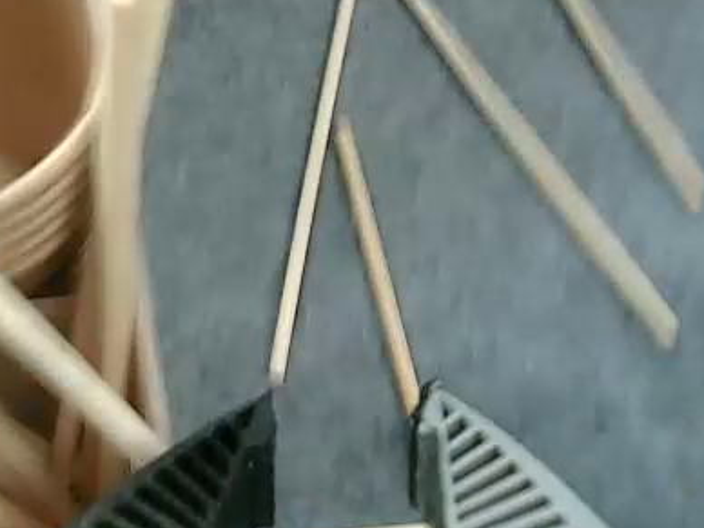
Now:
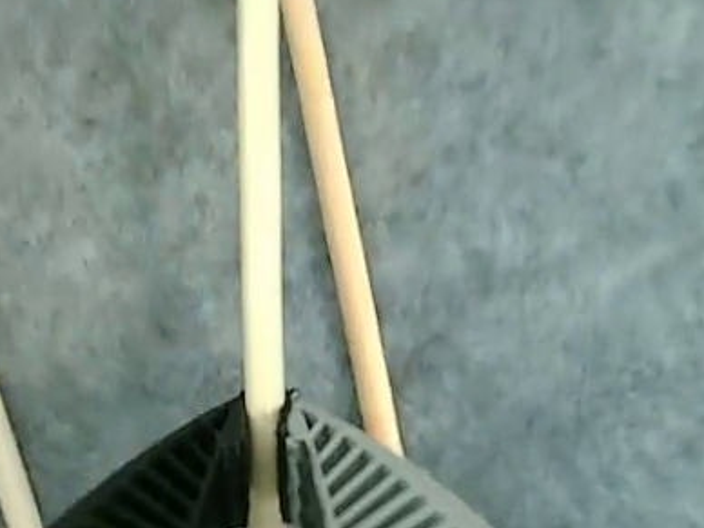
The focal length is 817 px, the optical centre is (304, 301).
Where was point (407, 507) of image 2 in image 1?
on the gripper
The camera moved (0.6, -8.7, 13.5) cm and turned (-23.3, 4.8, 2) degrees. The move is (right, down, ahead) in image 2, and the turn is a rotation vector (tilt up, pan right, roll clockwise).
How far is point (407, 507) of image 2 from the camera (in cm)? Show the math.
Same point in image 1: it moves with the camera, so can't triangulate
Depth by eye ~ 10.1 cm
